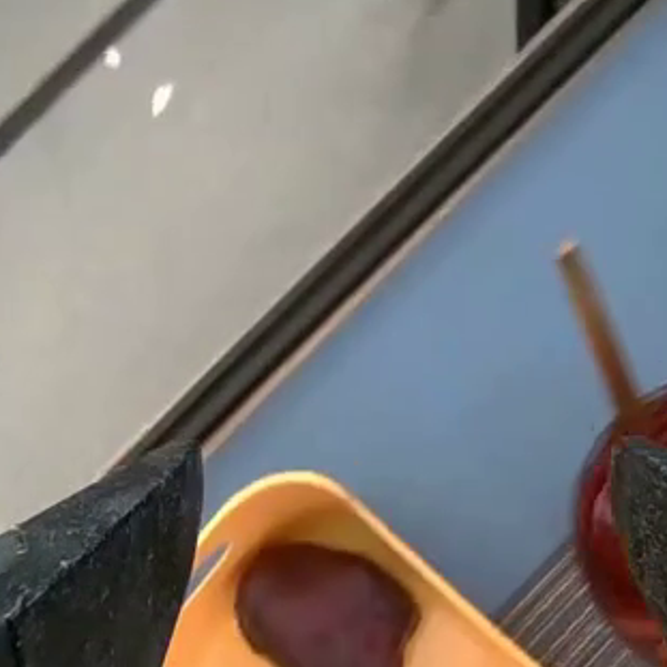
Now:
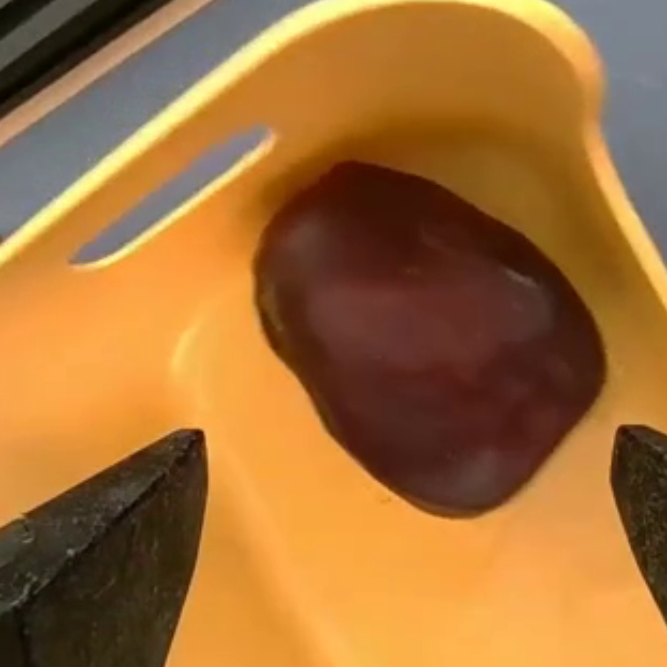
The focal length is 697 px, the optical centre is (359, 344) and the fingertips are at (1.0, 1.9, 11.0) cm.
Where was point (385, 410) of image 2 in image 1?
[310, 658]
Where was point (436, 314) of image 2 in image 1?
[322, 601]
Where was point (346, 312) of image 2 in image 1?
[282, 615]
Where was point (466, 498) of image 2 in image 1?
out of view
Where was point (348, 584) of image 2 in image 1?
out of view
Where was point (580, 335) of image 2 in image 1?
[386, 586]
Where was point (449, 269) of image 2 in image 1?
[322, 579]
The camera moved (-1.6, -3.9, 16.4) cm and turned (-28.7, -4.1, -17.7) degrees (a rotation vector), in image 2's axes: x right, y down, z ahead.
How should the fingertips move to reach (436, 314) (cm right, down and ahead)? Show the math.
Same point in image 1: (322, 601)
Lens distortion: small
Corrected for the turn = (322, 601) rotated by (28.7, 4.1, 17.7) degrees = (353, 231)
Disparity in x = 353 - 436 = -83 px
Pixels from centre = 353 - 359 = -6 px
Depth = (focal length * move right - pixels from centre * move ahead) / disparity = (697 * (-1.6) - (-6) * 16.4) / (-83) = (-1115.2 - (-98.4)) / (-83) = -1016.8 / (-83) = 12.3 cm
Right of the camera = (x - centre x) * depth / focal length = (436 - 359) * 12.3 / 697 = 1.4 cm
Down from the camera = (y - centre y) * depth / focal length = (314 - 344) * 12.3 / 697 = -0.5 cm
From the fingertips = (right, down, depth) - fingertips = (1.4, -0.5, 12.3) - (1.0, 1.9, 11.0) = (0.4, -2.4, 1.3) cm
Would the fingertips close on that exact spot? no
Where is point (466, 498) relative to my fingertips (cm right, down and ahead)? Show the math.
Same point in image 1: out of view, so can't triangulate
Estimated depth ~ 13.8 cm
Right of the camera = (x - centre x) * depth / focal length = (466 - 359) * 13.8 / 697 = 2.1 cm
Down from the camera = (y - centre y) * depth / focal length = (498 - 344) * 13.8 / 697 = 3.0 cm
From the fingertips = (right, down, depth) - fingertips = (2.1, 3.0, 13.8) - (1.0, 1.9, 11.0) = (1.1, 1.1, 2.8) cm
Would the fingertips close on that exact spot? no
